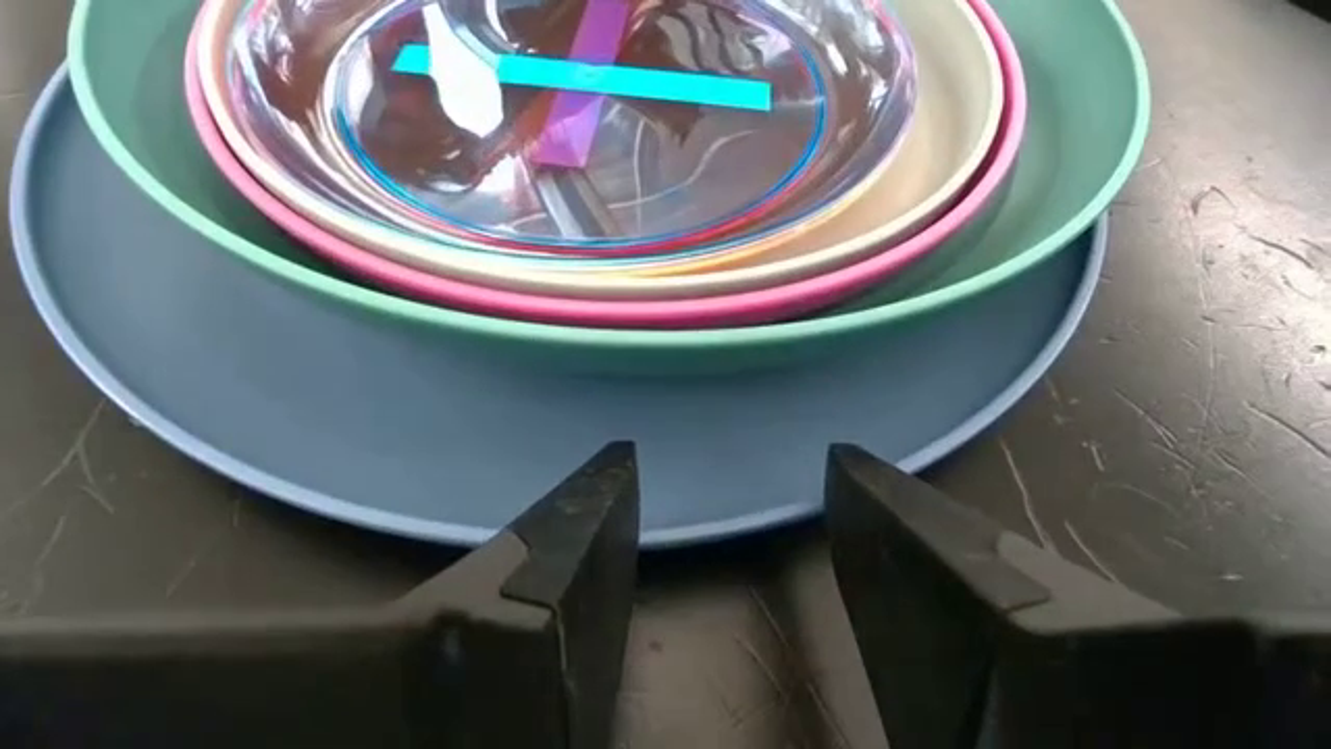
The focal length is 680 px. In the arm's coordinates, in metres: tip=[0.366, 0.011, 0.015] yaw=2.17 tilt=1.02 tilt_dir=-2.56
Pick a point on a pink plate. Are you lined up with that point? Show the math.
Pink plate: at (778, 302)
Spot straight below the gripper: (717, 555)
Error right in the image ≈ 0.008 m
Error up in the image ≈ 0.032 m
Image right, in the arm's axes = (cos(yaw), sin(yaw)) = (cos(2.17), sin(2.17)) = (-0.564, 0.826)
Image up, in the arm's axes = (-sin(yaw), cos(yaw)) = (-0.826, -0.564)
Move = error right * image right + error up * image up = 0.008 * (-0.564, 0.826) + 0.032 * (-0.826, -0.564) = (-0.031, -0.011) m
Goal = tip + move = (0.366, 0.011) + (-0.031, -0.011) = (0.335, 0.000) m
Length of the move = sqrt((-0.031)^2 + (-0.011)^2) = 0.033 m
Lined up (within 0.02 m)? 0.033 >= 0.02, so no
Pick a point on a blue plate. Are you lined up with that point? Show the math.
Blue plate: at (385, 429)
Spot straight below the gripper: (717, 555)
Error right in the image ≈ -0.066 m
Error up in the image ≈ 0.021 m
Image right, in the arm's axes = (cos(yaw), sin(yaw)) = (cos(2.17), sin(2.17)) = (-0.564, 0.826)
Image up, in the arm's axes = (-sin(yaw), cos(yaw)) = (-0.826, -0.564)
Move = error right * image right + error up * image up = -0.066 * (-0.564, 0.826) + 0.021 * (-0.826, -0.564) = (0.020, -0.066) m
Goal = tip + move = (0.366, 0.011) + (0.020, -0.066) = (0.386, -0.055) m
Length of the move = sqrt(0.020^2 + (-0.066)^2) = 0.069 m
Lined up (within 0.02 m)? 0.069 >= 0.02, so no
